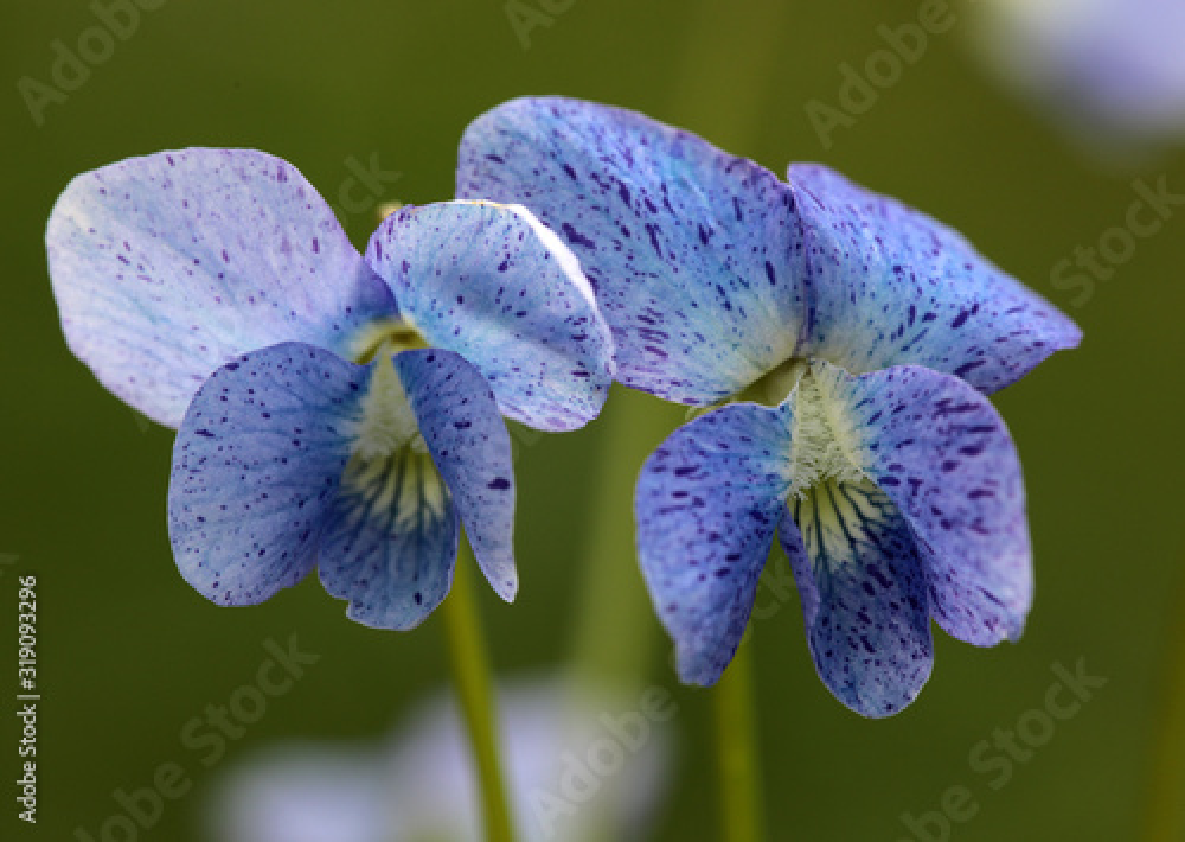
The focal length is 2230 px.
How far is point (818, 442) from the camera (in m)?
0.100
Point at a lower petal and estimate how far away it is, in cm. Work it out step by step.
Pixel: (712, 527)
Opposite edges: (686, 681), (735, 404)
Span in pixels = √((735 − 686)² + (681 − 404)²) = 281 px
Actual span ≈ 1.2 cm
Depth = focal length × actual span ÷ span in pixels = 2230 × 1.2 ÷ 281 = 9.5 cm
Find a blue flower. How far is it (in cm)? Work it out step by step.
Pixel: (795, 387)
Opposite edges: (553, 98), (984, 643)
Span in pixels = √((984 − 553)² + (643 − 98)²) = 695 px
Actual span ≈ 3.1 cm
Depth = focal length × actual span ÷ span in pixels = 2230 × 3.1 ÷ 695 = 9.9 cm
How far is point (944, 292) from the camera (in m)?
0.098
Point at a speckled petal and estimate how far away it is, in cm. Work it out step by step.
Pixel: (655, 238)
Opposite edges: (501, 105), (790, 354)
Span in pixels = √((790 − 501)² + (354 − 105)²) = 381 px
Actual span ≈ 1.7 cm
Depth = focal length × actual span ÷ span in pixels = 2230 × 1.7 ÷ 381 = 10.0 cm
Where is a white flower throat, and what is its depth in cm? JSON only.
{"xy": [821, 432], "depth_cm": 10.0}
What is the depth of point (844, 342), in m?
0.102
